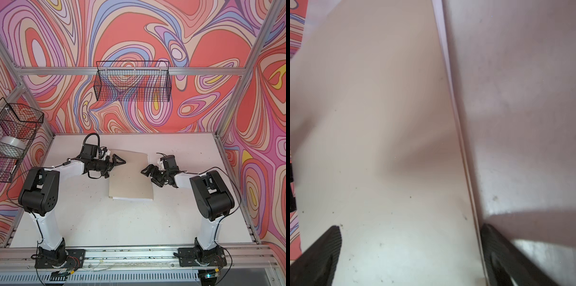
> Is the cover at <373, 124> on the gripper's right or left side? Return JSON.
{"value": "left"}
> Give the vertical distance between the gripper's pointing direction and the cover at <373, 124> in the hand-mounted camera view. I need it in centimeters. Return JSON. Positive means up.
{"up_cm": 4.0}
